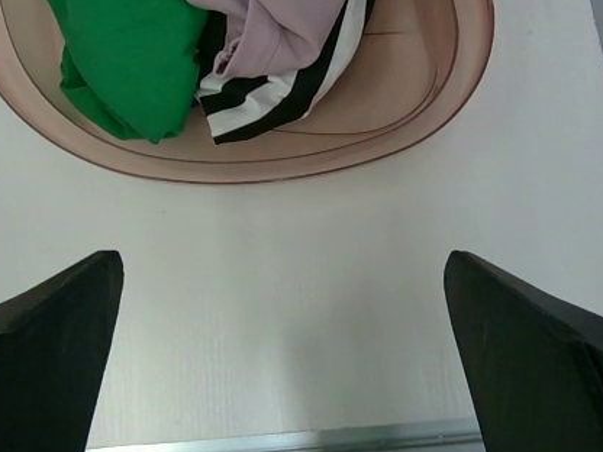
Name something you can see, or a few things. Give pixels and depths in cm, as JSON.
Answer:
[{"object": "basket", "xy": [457, 25], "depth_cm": 35.6}]

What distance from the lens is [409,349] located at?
42.3 cm

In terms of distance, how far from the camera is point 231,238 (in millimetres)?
442

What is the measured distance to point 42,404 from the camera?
102 millimetres

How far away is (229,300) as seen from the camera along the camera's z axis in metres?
0.43

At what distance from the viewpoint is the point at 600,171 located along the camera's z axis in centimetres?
43.4

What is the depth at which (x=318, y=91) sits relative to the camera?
39.5 centimetres

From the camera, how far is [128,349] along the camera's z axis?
1.424ft

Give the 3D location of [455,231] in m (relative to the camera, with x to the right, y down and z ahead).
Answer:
(0.116, 0.003, 0.433)

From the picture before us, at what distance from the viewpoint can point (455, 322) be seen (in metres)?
0.14

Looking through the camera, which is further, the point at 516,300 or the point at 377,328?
the point at 377,328

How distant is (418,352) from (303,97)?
20.2 centimetres

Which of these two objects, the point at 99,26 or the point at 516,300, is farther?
the point at 99,26

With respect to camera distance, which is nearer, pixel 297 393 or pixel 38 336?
pixel 38 336

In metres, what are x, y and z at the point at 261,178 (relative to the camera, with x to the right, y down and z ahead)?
(-0.024, -0.029, 0.344)

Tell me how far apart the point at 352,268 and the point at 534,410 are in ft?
1.10

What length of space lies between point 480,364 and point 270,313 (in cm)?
31.4

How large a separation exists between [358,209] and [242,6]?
172 millimetres
